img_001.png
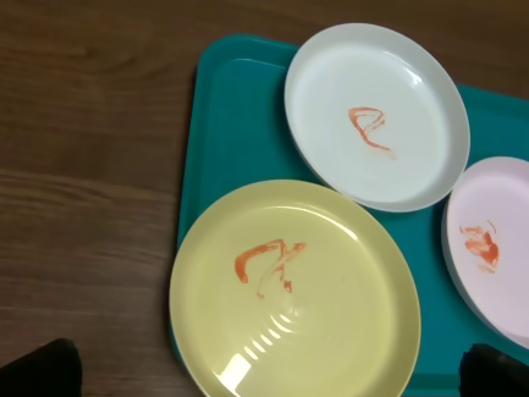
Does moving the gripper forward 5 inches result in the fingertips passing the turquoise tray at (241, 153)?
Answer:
No.
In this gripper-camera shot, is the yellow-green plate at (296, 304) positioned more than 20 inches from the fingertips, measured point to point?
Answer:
No.
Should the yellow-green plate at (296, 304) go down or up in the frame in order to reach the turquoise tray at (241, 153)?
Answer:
Up.
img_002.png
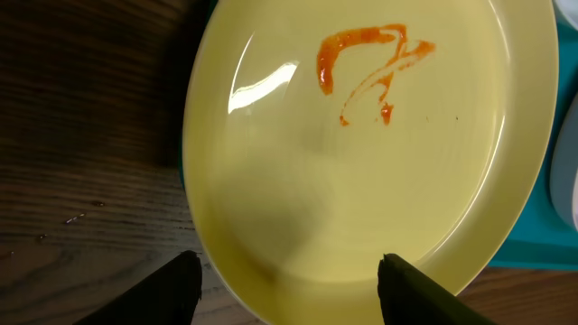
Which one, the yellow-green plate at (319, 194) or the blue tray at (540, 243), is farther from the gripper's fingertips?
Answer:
The blue tray.
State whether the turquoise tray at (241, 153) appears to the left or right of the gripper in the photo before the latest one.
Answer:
Left.
